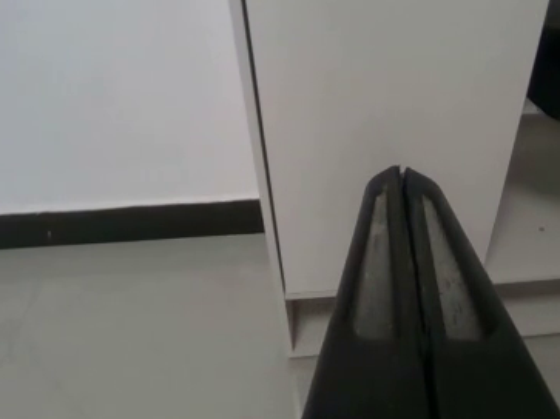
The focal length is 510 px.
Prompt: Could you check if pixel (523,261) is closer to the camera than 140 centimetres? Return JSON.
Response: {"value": true}

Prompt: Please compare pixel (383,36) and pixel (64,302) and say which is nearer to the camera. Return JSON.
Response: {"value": "pixel (383,36)"}

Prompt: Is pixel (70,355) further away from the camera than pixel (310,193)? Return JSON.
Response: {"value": true}

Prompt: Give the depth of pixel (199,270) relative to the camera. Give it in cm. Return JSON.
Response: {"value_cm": 77.5}

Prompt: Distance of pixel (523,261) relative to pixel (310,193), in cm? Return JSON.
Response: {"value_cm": 30.1}

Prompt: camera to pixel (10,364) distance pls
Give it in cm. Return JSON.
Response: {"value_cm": 71.0}

